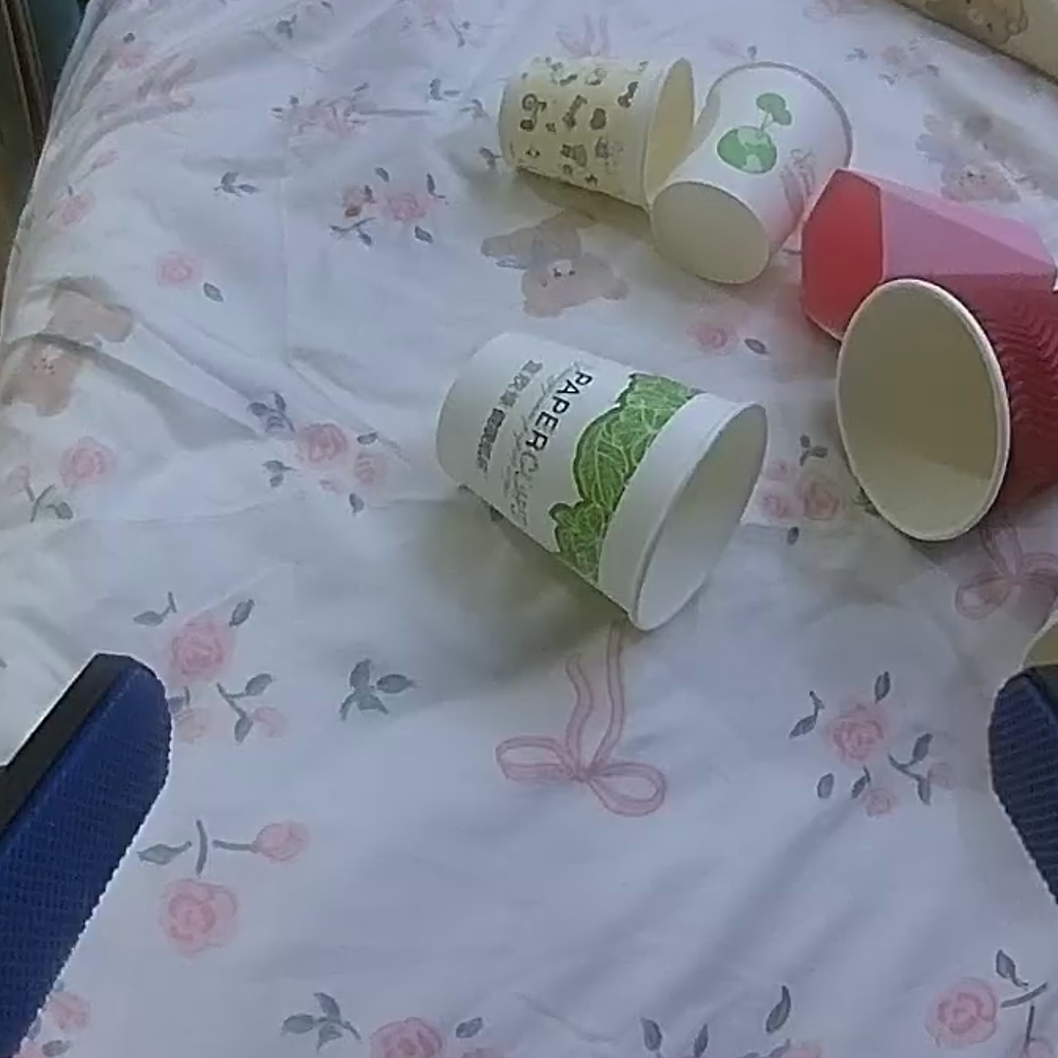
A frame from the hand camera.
is the green-print white cup at (628, 470) thinner than 0.03 meters across
Reply YES or NO.
=> NO.
The green-print white cup at (628, 470) — real length?
=> 0.096 meters.
what depth is the red ribbed paper cup at (967, 407) at
=> 0.290 meters.
please estimate depth for the green-print white cup at (628, 470)
=> 0.254 meters.
